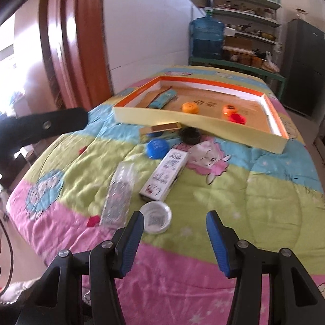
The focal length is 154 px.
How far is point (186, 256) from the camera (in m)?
0.120
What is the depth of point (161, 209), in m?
0.142
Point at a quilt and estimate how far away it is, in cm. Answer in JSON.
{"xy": [252, 190], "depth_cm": 16.4}
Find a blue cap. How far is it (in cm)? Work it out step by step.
Location: (156, 147)
Edge pixels: (149, 157), (163, 139)
Size in pixels = sqrt((163 - 149)^2 + (157 - 139)^2) = 23 px
Real size ≈ 3.1 cm
Depth = focal length * real size / size in pixels = 154 * 3.1 / 23 = 20.8 cm
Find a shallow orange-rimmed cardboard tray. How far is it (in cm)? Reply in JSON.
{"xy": [202, 122], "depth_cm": 21.1}
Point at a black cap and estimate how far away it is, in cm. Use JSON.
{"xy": [190, 135], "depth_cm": 21.7}
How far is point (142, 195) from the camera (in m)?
0.151
